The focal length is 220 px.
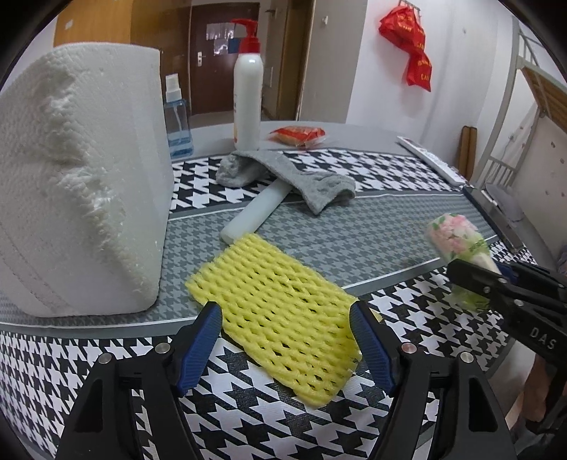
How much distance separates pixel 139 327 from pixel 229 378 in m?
0.072

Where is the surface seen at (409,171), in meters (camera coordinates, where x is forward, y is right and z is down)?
(0.318, 0.216, -0.130)

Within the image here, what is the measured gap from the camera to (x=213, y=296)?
0.420 ft

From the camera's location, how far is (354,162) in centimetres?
30.3

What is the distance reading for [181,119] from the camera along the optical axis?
24.6cm

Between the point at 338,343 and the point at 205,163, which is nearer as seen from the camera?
the point at 338,343

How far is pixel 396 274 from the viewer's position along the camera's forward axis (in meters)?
0.168

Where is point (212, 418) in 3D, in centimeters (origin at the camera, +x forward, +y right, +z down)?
(8.9, -4.1, 9.7)

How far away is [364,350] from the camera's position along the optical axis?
9.1 cm

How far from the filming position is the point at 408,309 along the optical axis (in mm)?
146

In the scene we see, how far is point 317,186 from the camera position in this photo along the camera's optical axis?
0.224m

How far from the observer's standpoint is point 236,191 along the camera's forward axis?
225 millimetres

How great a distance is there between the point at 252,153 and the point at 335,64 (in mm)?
1467

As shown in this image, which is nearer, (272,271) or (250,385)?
(250,385)

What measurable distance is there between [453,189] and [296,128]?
307mm

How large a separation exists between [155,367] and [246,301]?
0.075 meters

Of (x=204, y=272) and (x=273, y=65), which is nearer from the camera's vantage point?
(x=204, y=272)

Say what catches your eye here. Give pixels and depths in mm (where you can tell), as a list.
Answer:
- checked table cloth (65, 377)
- white foam block (78, 177)
- white tube (257, 212): 190 mm
- yellow foam net (280, 311)
